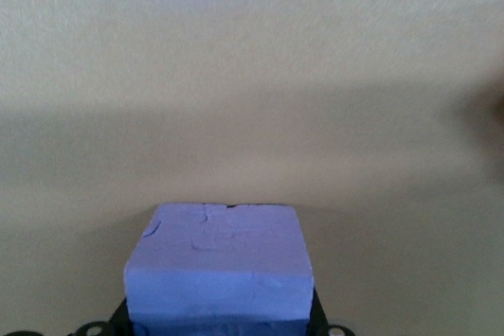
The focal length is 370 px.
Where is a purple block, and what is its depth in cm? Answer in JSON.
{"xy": [219, 274], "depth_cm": 11.6}
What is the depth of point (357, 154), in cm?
16.5
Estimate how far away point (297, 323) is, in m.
0.119
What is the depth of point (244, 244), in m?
0.132
